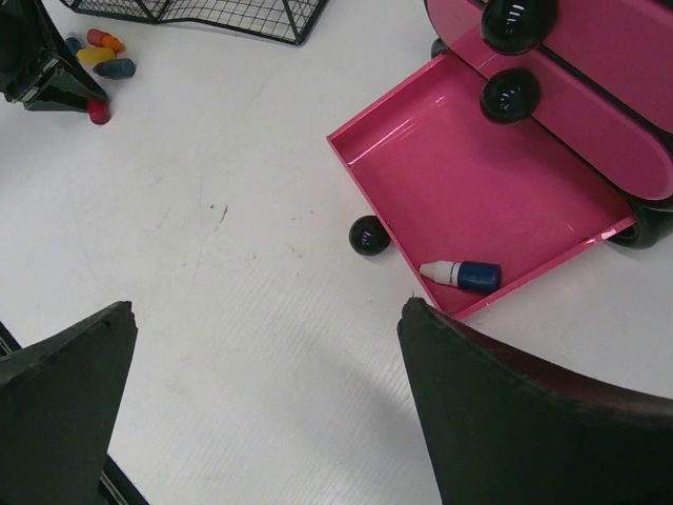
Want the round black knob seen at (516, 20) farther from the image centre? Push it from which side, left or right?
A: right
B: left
B: left
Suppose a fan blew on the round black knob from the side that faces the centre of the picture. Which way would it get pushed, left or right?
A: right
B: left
A: right
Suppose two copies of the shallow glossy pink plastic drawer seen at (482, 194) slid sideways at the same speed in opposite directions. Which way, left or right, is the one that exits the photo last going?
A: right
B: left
B: left
